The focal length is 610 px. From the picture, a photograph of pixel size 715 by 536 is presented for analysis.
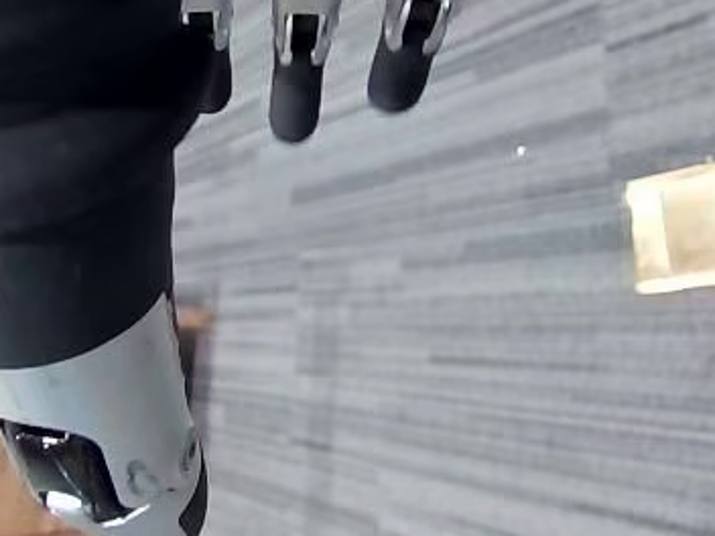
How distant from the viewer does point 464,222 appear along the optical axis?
0.798 m

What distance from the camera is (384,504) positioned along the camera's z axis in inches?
32.80

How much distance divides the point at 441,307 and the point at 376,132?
11.04 inches

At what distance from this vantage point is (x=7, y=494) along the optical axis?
87.7 centimetres

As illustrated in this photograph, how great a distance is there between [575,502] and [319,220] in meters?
0.512

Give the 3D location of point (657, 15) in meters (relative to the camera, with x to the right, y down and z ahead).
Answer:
(0.289, -0.252, 0.672)

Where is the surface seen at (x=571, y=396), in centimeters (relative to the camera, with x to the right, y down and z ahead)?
(20.9, 12.9, 68.8)

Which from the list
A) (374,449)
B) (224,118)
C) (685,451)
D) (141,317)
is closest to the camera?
(141,317)

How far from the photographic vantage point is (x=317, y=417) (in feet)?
3.058

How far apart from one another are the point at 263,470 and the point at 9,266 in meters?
1.003

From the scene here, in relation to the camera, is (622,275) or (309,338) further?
(309,338)

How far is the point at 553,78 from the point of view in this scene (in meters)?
0.740

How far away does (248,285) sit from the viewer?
1100 millimetres

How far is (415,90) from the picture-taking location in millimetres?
184

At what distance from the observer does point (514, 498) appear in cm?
71.8

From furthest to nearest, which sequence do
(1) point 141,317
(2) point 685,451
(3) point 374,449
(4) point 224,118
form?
(4) point 224,118 > (3) point 374,449 > (2) point 685,451 > (1) point 141,317

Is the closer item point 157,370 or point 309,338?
point 157,370

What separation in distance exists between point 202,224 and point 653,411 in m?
0.870

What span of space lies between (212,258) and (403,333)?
50.7 cm

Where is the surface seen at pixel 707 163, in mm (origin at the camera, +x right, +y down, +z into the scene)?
(308, -96, 629)

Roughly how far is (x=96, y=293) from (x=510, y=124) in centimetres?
74.3

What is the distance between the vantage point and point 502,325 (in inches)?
29.52

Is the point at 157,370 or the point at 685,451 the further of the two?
the point at 685,451
